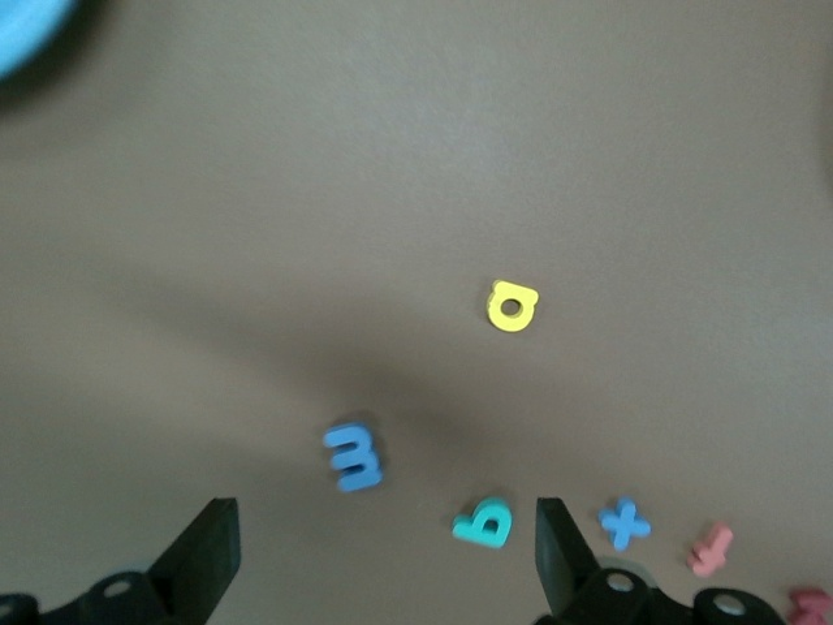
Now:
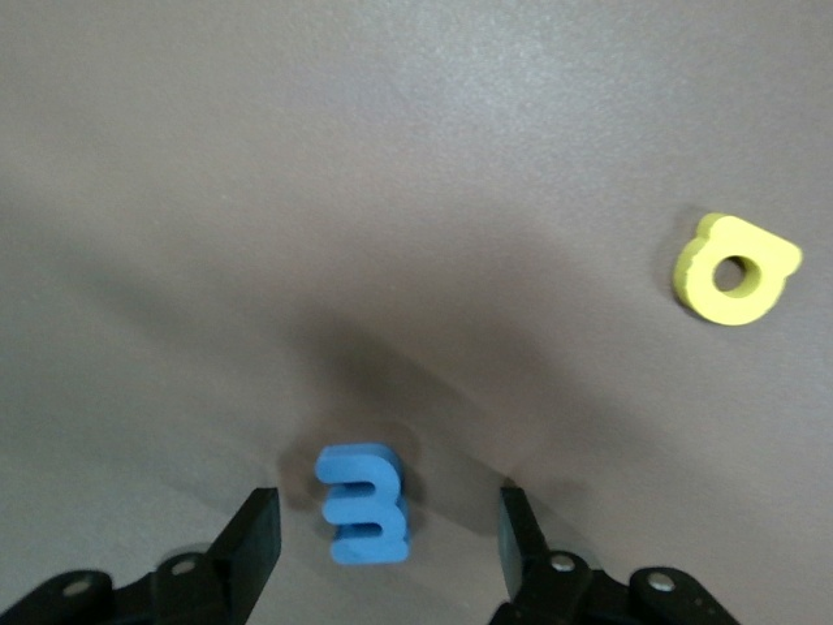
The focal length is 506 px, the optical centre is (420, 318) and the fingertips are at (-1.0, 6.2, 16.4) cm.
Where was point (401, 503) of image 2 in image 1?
[373, 450]
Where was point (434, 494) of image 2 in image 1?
[391, 443]
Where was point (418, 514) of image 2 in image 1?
[384, 456]
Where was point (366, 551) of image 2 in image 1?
[356, 481]
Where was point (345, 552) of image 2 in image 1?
[344, 485]
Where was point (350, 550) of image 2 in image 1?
[347, 483]
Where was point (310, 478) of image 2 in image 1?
[321, 447]
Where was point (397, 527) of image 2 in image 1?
[372, 464]
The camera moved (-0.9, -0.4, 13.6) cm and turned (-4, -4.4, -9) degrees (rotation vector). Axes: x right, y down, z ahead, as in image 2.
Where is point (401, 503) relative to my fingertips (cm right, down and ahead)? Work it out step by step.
In image 1: (373, 450)
Lens distortion: small
Corrected for the turn = (373, 450) rotated by (4, 4.4, 9) degrees = (395, 407)
Disparity in y = 407 − 503 = -96 px
Pixels from centre = 407 − 318 = 89 px
Depth = (focal length × move down − pixels from centre × move ahead) / disparity = (506 × (-0.4) − 89 × 13.6) / (-96) = (-202.4 − 1210.4) / (-96) = -1412.8 / (-96) = 14.7 cm
Right of the camera = (x − centre x) × depth / focal length = (401 − 420) × 14.7 / 506 = -0.6 cm
Down from the camera = (y − centre y) × depth / focal length = (503 − 318) × 14.7 / 506 = 5.4 cm
Offset = (right, down, depth) − fingertips = (-0.6, 5.4, 14.7) − (-1.0, 6.2, 16.4) = (0.4, -0.8, -1.7) cm
Between the fingers? yes
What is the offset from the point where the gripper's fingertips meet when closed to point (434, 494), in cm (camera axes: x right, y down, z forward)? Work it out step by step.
In image 1: (391, 443)
Lens distortion: small
Corrected for the turn = (391, 443) rotated by (4, 4.4, 9) degrees = (414, 403)
Disparity in y = 403 − 494 = -91 px
Pixels from centre = 403 − 318 = 85 px
Depth = (focal length × move down − pixels from centre × move ahead) / disparity = (506 × (-0.4) − 85 × 13.6) / (-91) = (-202.4 − 1156) / (-91) = -1358.4 / (-91) = 14.9 cm
Right of the camera = (x − centre x) × depth / focal length = (434 − 420) × 14.9 / 506 = 0.4 cm
Down from the camera = (y − centre y) × depth / focal length = (494 − 318) × 14.9 / 506 = 5.2 cm
Offset = (right, down, depth) − fingertips = (0.4, 5.2, 14.9) − (-1.0, 6.2, 16.4) = (1.4, -1.0, -1.5) cm
Between the fingers? maybe
